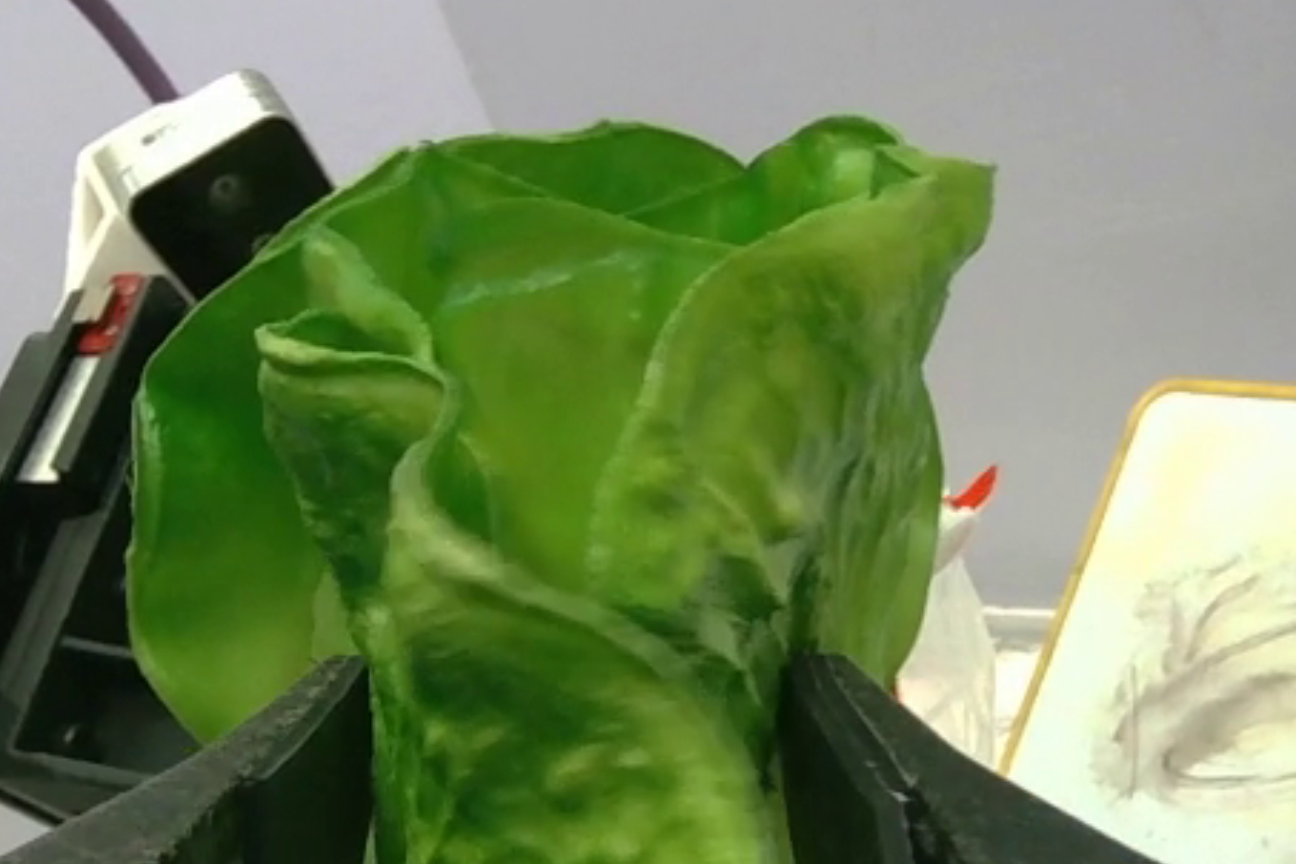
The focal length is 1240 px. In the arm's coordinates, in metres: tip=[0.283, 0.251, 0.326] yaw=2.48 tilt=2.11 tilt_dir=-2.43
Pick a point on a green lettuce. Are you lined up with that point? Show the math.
Green lettuce: at (542, 447)
Going straight down, the gripper lands at: (581, 679)
Error right in the picture ~ 0.007 m (measured parallel to the ground, though from here the point appears left of the landing spot)
Error up in the picture ~ -0.009 m (measured parallel to the ground, though from here the point appears above the landing spot)
Picture right, in the arm's axes = (cos(yaw), sin(yaw)) = (cos(2.48), sin(2.48)) = (-0.789, 0.614)
Picture up, in the arm's axes = (-sin(yaw), cos(yaw)) = (-0.614, -0.789)
Move = error right * picture right + error up * picture up = 0.007 * (-0.789, 0.614) + (-0.009) * (-0.614, -0.789) = (0.000, 0.011) m
Target = tip + move = (0.283, 0.251) + (0.000, 0.011) = (0.283, 0.262) m
Length of the move = sqrt(0.000**2 + 0.011**2) = 0.011 m
Lined up (within 0.02 m)? 0.011 < 0.02, so yes
